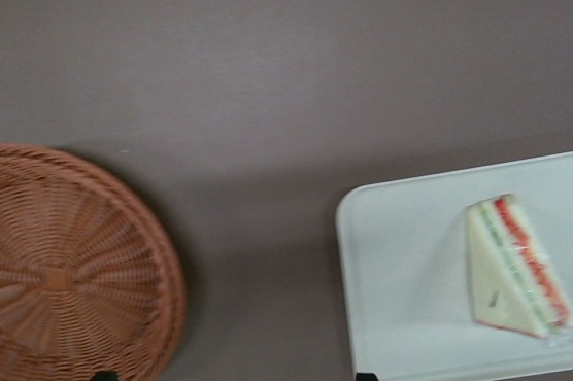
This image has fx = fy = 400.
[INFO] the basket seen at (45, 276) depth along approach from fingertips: 0.283 m.
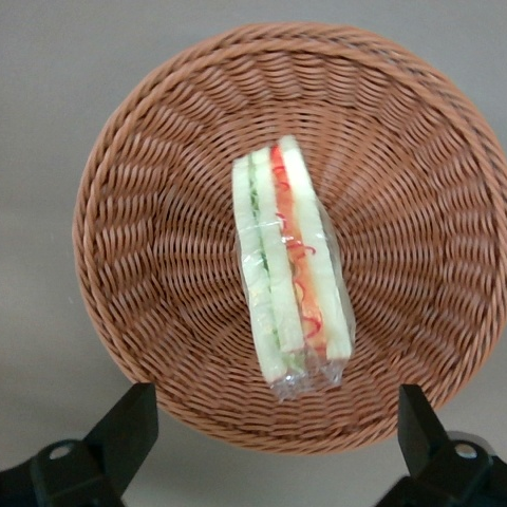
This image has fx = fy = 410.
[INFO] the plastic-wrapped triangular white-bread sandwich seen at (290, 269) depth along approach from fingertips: 0.065 m.
